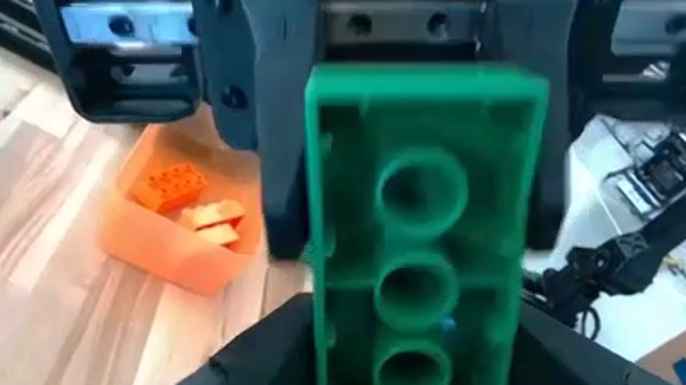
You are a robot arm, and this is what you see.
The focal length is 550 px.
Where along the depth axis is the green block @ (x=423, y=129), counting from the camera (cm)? 8.3 centimeters
